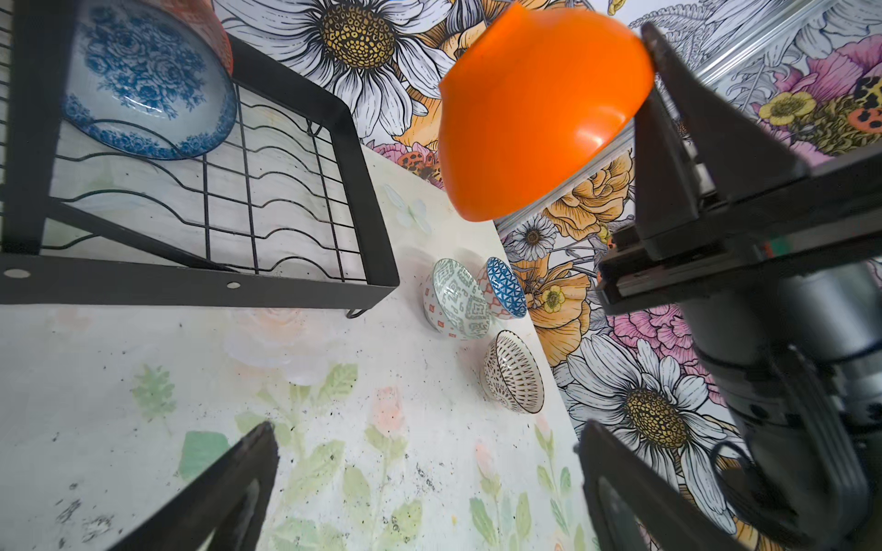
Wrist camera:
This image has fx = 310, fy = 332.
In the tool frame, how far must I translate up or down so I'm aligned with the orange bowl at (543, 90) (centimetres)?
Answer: 9.1 up
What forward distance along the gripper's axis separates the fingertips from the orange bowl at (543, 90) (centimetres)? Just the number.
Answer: 7.4
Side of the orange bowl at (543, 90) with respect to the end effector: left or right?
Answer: right
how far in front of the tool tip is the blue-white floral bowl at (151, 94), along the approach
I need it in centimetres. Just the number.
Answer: 24.9
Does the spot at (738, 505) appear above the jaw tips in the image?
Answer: no
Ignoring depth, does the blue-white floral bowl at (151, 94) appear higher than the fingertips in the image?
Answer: yes
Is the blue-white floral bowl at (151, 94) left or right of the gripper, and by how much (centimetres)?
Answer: 25.0 to the left
